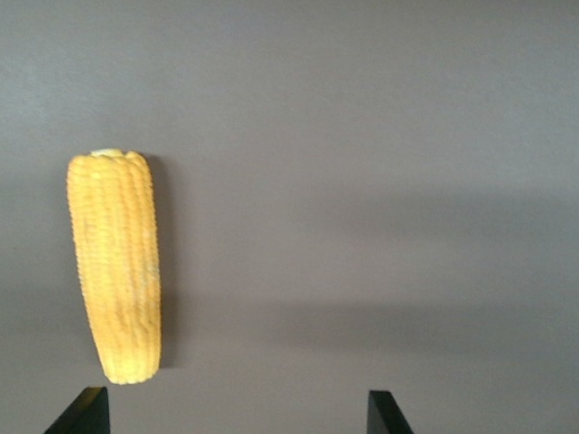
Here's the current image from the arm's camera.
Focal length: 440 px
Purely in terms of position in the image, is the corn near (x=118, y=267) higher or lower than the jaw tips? higher
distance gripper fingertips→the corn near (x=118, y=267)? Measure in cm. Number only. 14
